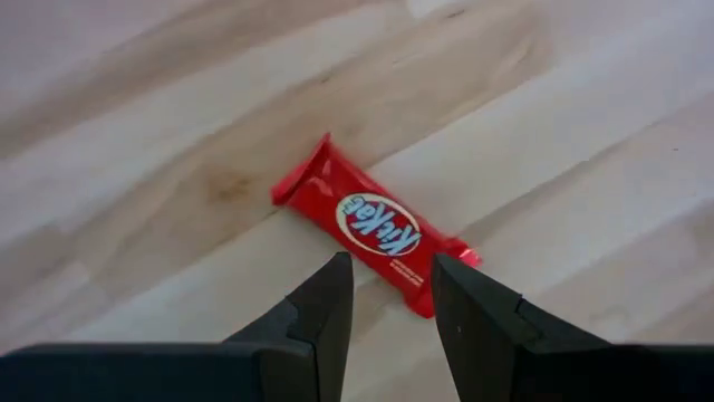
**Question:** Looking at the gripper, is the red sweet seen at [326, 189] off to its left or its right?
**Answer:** I'd say left.

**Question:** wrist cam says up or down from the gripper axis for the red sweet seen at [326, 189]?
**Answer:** Up, in the image.

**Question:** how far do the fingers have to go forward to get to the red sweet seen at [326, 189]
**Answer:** Approximately 4 cm.

